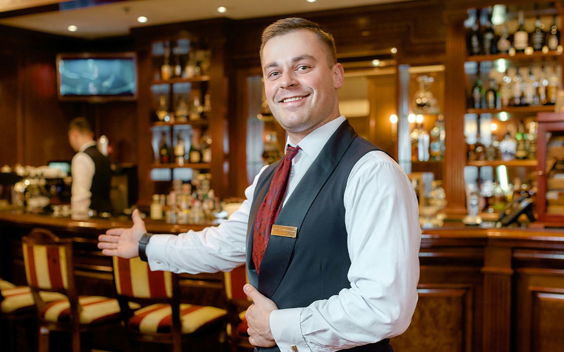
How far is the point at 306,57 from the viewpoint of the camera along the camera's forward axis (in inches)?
47.6

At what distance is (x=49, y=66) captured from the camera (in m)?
6.04

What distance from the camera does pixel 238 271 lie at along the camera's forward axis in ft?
7.04

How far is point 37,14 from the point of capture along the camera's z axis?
514 centimetres

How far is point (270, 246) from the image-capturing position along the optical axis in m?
1.19

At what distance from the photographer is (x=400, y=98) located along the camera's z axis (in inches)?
179

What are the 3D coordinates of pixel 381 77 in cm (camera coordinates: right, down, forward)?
(121, -119, 601)

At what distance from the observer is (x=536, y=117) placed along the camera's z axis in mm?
4395

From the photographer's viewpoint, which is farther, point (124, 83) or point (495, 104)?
point (124, 83)

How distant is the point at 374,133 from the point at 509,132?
1.90 meters

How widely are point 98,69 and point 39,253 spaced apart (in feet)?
12.8

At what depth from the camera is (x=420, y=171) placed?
462 cm

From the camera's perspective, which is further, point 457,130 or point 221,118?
point 221,118

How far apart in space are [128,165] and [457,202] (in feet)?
12.2

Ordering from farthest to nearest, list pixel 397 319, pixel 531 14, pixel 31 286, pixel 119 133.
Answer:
pixel 119 133, pixel 531 14, pixel 31 286, pixel 397 319

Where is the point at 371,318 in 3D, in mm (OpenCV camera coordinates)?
(180, 288, 1002)

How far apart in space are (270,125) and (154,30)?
64.8 inches

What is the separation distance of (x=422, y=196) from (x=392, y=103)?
2.72 meters

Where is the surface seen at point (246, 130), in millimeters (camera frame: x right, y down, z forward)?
(-386, -496, 5348)

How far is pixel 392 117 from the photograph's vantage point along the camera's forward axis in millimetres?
5531

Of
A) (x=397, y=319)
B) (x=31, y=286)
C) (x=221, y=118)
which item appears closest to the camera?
(x=397, y=319)

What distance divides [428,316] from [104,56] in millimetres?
4880

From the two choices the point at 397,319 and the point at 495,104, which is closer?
the point at 397,319
